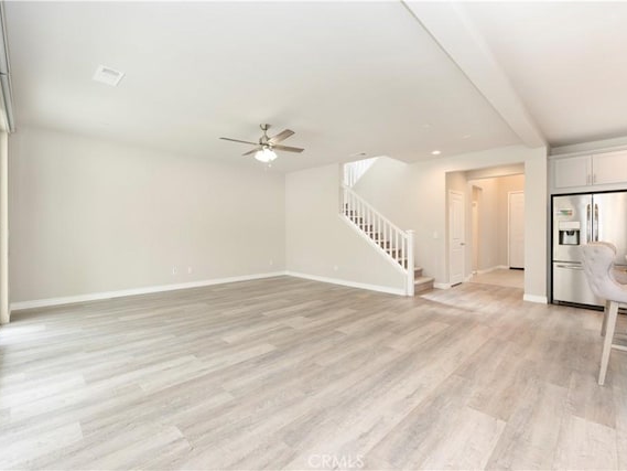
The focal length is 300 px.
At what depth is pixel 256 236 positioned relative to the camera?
756cm

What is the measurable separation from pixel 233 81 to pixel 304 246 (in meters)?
5.07

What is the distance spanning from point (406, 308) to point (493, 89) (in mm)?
3118

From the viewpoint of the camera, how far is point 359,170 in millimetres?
7995

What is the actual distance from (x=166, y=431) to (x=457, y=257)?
6577 mm

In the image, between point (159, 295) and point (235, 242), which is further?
point (235, 242)

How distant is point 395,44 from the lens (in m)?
2.53

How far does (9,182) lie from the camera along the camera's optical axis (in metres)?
4.39

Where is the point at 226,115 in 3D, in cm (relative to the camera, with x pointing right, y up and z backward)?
(-116, 159, -401)

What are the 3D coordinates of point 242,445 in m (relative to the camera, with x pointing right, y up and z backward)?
(-0.41, -1.22, -1.75)

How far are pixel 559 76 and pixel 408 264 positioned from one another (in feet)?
11.4

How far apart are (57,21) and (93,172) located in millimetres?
3508

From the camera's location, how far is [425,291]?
6080mm

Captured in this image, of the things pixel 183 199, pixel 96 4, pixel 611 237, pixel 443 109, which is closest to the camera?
pixel 96 4

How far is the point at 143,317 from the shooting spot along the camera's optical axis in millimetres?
4173

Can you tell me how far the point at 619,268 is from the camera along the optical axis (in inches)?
163

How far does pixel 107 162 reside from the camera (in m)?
5.25

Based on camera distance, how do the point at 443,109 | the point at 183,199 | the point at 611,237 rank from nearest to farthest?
the point at 443,109, the point at 611,237, the point at 183,199

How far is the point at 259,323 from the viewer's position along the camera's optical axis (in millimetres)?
3970

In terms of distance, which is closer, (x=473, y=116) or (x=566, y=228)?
(x=473, y=116)

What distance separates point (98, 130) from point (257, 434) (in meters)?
5.03

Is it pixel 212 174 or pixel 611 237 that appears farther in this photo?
pixel 212 174

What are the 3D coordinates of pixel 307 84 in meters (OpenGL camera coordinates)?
(-0.06, 1.59, -3.21)
